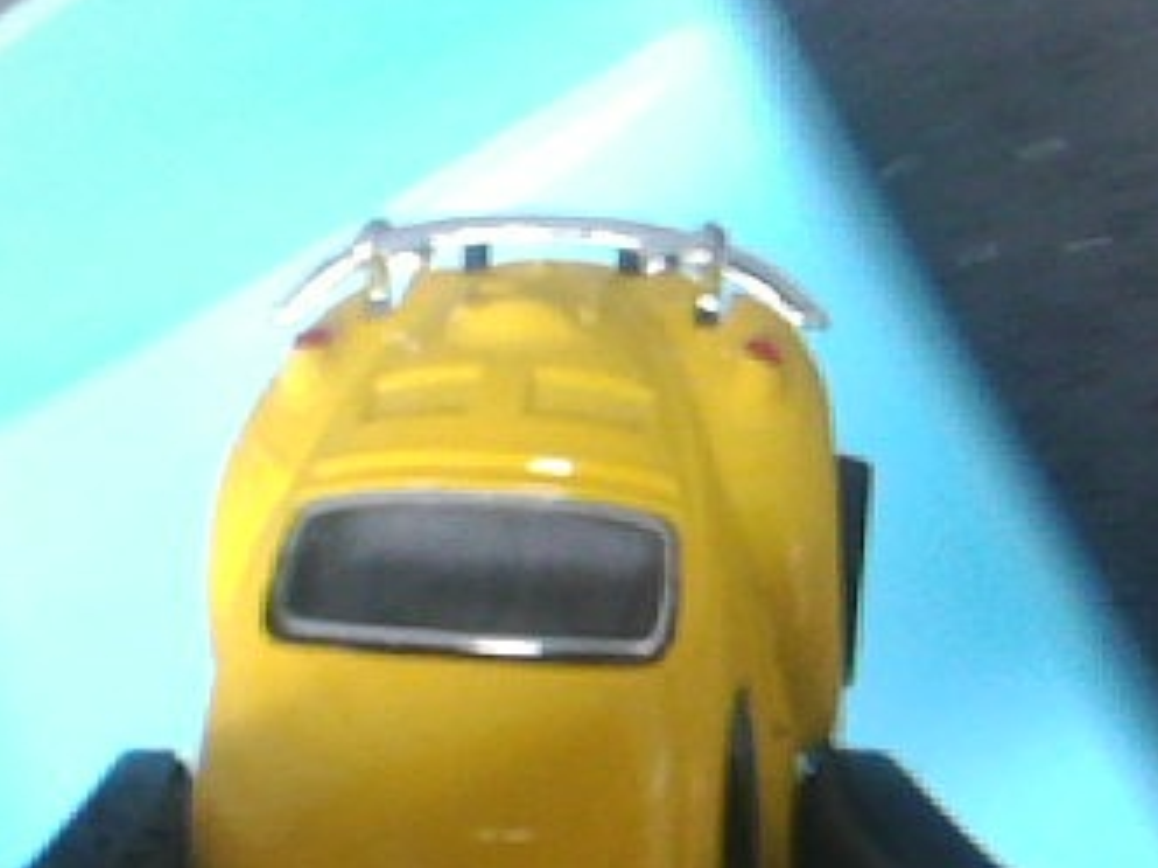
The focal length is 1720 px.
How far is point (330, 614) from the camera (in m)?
0.106
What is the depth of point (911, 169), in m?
0.294
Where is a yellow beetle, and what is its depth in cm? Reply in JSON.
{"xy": [533, 600], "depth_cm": 10.4}
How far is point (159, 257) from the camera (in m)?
0.302
